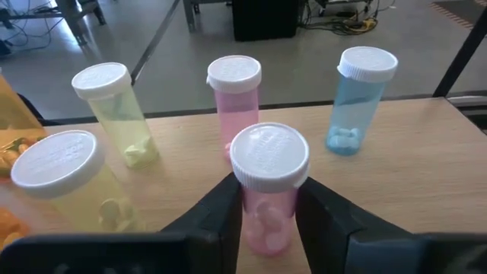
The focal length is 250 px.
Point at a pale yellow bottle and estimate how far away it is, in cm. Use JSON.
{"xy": [102, 86], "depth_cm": 11.9}
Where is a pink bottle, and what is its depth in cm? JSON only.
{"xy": [269, 148], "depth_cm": 8.2}
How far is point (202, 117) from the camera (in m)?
0.19
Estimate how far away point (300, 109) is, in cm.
19.0
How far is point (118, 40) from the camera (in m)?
2.41
